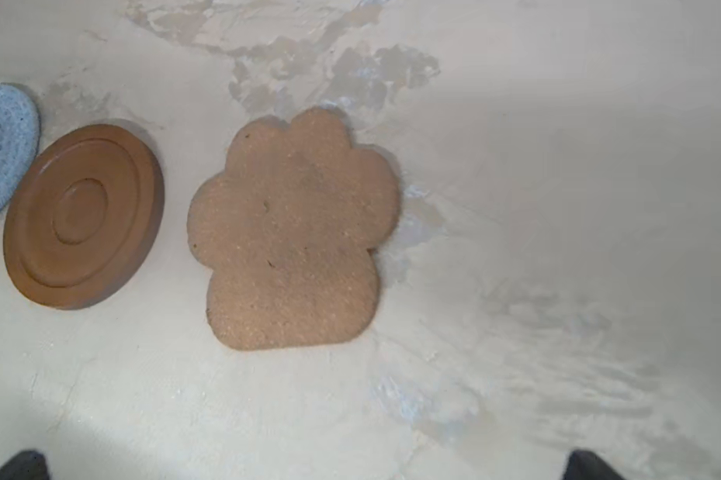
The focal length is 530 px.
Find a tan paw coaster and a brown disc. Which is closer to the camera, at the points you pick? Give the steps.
Tan paw coaster: at (290, 220), depth: about 27.5 cm
Brown disc: at (88, 198), depth: about 32.6 cm
Depths: 27.5 < 32.6
Closer to the camera: tan paw coaster
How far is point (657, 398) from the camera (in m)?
0.204
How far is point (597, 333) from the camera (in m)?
0.218
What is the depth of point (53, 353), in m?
0.302
